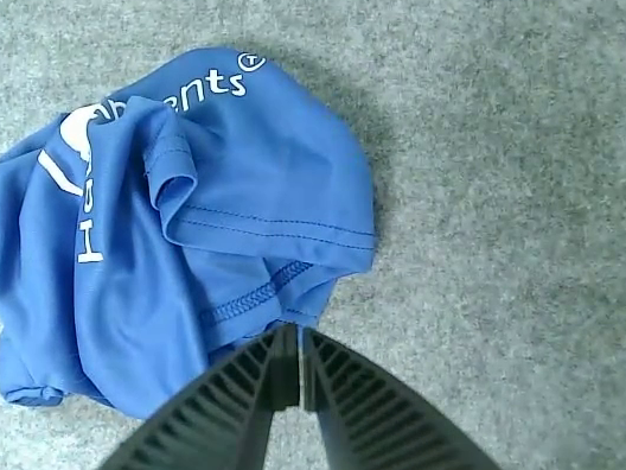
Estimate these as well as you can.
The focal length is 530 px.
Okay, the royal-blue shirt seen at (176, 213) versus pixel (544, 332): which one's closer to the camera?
the royal-blue shirt seen at (176, 213)
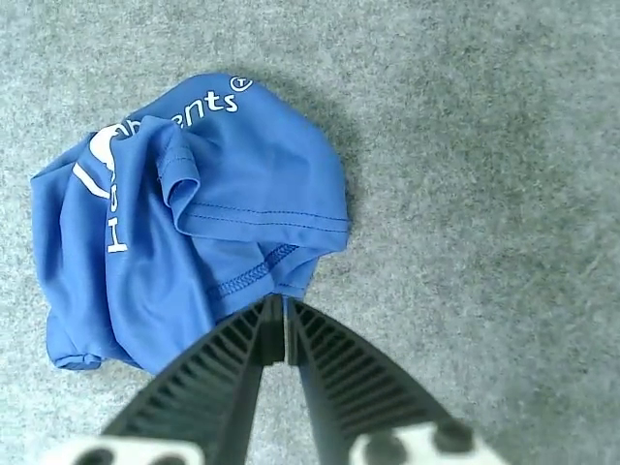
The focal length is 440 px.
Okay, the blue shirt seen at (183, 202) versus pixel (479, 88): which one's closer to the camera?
the blue shirt seen at (183, 202)
